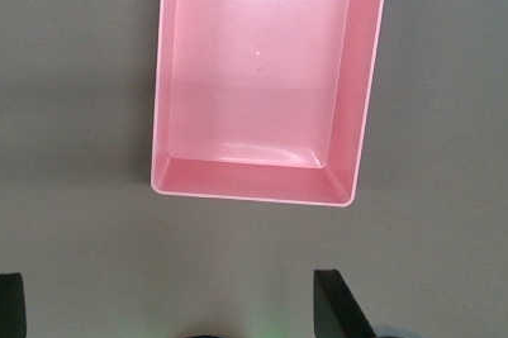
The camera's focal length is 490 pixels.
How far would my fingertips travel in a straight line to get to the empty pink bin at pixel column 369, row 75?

~44.9 cm

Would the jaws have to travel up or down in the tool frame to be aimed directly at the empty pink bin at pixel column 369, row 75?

up

